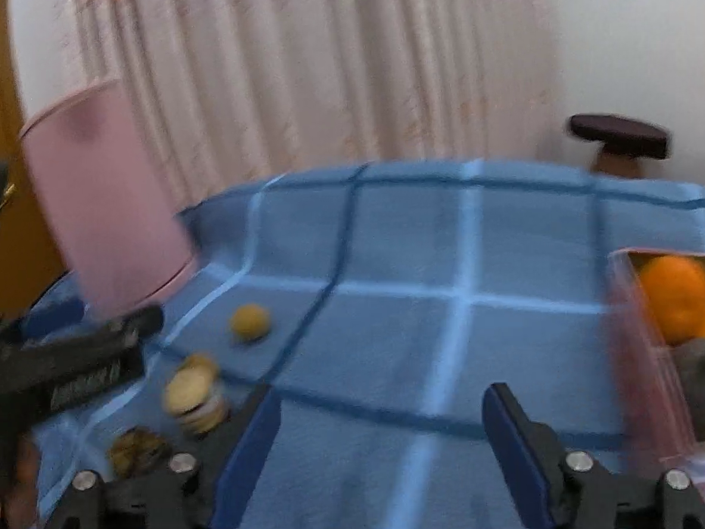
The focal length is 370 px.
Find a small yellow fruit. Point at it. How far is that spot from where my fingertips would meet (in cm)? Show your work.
Where the fingertips would meet: pixel (381, 397), depth ≈ 12.9 cm
Small yellow fruit: pixel (251, 319), depth ≈ 23.8 cm
Forward = object depth - fingertip depth = 23.8 - 12.9 = 10.9 cm
Right of the fingertips ≈ -8.7 cm
Down from the fingertips ≈ -2.1 cm
Straight-line distance = √(forward² + right² + down²) = √(10.9² + (-8.7)² + (-2.1)²) = 14.1 cm
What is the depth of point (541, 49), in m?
1.656
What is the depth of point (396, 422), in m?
0.175
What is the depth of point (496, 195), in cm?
27.1
